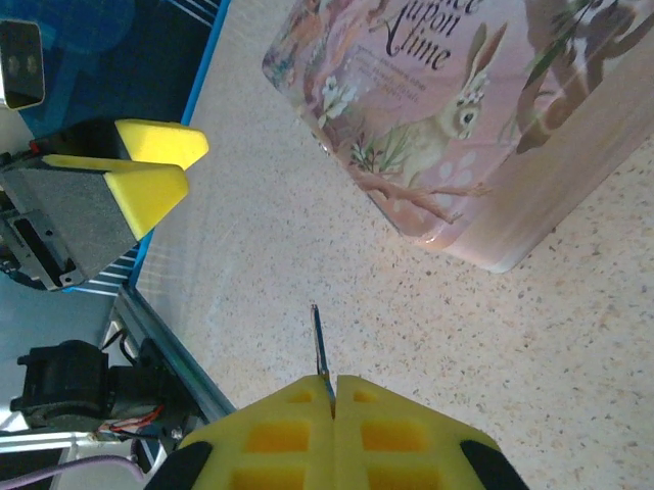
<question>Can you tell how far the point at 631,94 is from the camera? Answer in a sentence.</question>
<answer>The camera is 16.4 cm from the point at 631,94.</answer>
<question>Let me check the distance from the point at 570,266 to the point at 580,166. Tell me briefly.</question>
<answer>roughly 5.4 cm</answer>
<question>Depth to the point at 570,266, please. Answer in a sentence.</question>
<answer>I'd say 20.8 cm.</answer>
